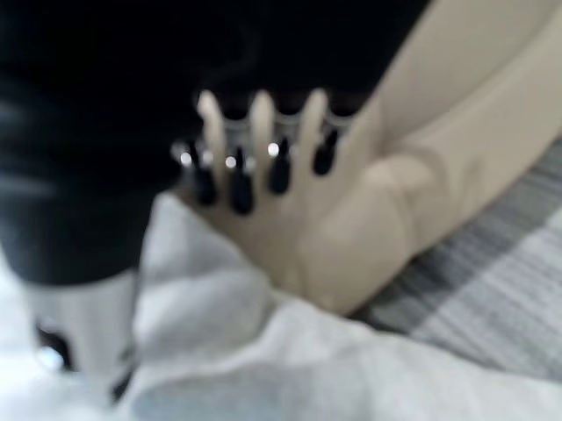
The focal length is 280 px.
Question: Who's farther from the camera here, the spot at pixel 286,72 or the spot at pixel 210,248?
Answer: The spot at pixel 210,248.

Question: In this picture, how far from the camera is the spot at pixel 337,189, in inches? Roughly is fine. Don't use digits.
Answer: Eight inches.

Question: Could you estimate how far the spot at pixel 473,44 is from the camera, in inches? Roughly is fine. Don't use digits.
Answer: Seven inches.

